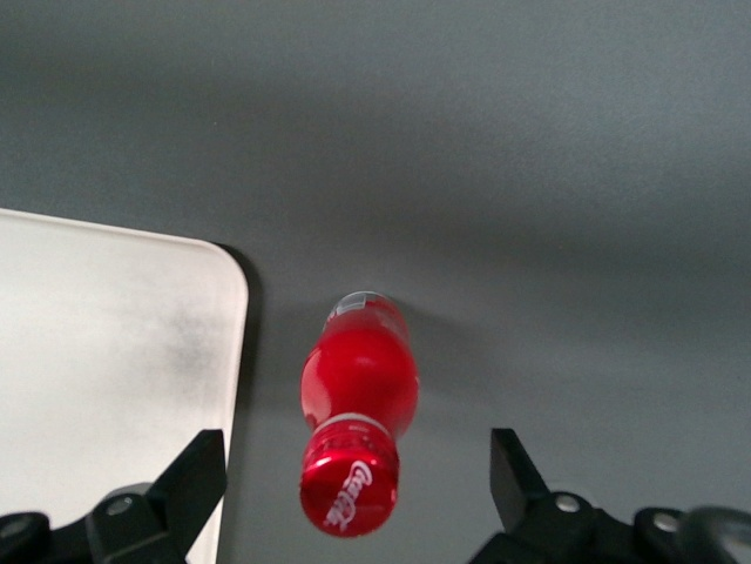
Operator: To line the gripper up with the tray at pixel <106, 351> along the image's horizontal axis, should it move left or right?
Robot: left
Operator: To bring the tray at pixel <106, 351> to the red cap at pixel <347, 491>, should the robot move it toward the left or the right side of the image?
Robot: right
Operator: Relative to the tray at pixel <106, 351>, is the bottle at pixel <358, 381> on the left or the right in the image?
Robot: right
